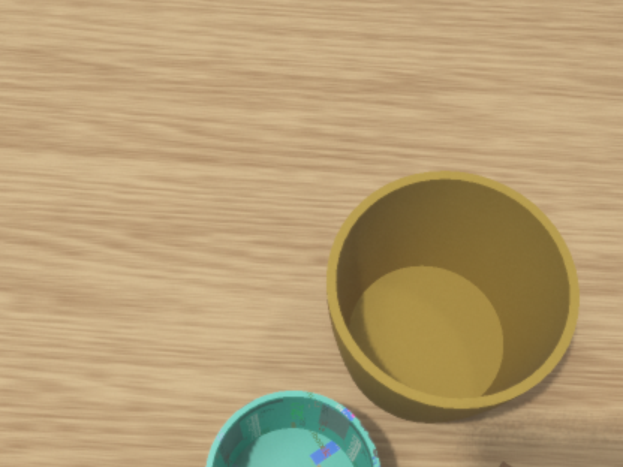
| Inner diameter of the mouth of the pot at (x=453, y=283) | 4 in |
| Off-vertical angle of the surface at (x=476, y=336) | 90° |
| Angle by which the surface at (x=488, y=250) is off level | 82° |
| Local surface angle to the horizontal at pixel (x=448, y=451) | 0° |
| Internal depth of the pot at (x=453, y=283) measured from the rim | 3 in |
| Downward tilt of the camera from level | 66° |
